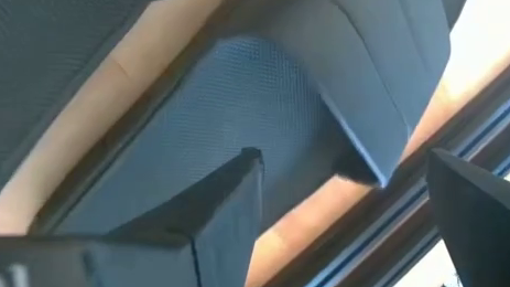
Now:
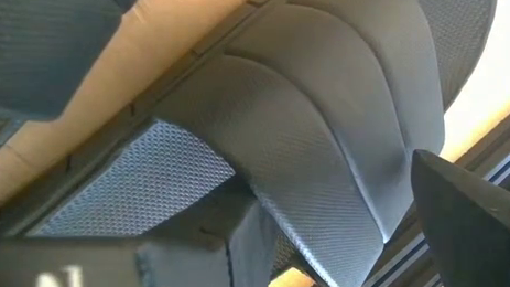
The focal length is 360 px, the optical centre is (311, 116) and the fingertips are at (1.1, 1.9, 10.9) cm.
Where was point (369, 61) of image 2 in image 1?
out of view
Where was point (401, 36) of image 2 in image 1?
out of view
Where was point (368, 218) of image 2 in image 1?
[399, 108]
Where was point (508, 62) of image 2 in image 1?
out of view
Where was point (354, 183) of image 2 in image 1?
[383, 86]
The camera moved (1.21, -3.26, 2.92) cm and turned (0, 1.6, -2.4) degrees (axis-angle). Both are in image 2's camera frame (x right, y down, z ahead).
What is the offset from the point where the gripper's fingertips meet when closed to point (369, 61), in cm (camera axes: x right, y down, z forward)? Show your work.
In image 1: out of view, so can't triangulate
Depth by eye ≈ 9.8 cm
Right of the camera = (x − centre x) × depth / focal length = (369 − 311) × 9.8 / 360 = 1.6 cm
Down from the camera = (y − centre y) × depth / focal length = (61 − 116) × 9.8 / 360 = -1.5 cm
From the fingertips = (right, down, depth) − fingertips = (1.6, -1.5, 9.8) − (1.1, 1.9, 10.9) = (0.5, -3.4, -1.1) cm
Would closing now pinch that exact spot? no
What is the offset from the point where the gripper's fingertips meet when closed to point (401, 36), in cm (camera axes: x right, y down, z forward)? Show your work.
In image 1: out of view, so can't triangulate
Depth by eye ≈ 10.5 cm
Right of the camera = (x − centre x) × depth / focal length = (401 − 311) × 10.5 / 360 = 2.6 cm
Down from the camera = (y − centre y) × depth / focal length = (36 − 116) × 10.5 / 360 = -2.3 cm
From the fingertips = (right, down, depth) − fingertips = (2.6, -2.3, 10.5) − (1.1, 1.9, 10.9) = (1.5, -4.2, -0.4) cm
Would closing now pinch that exact spot? no
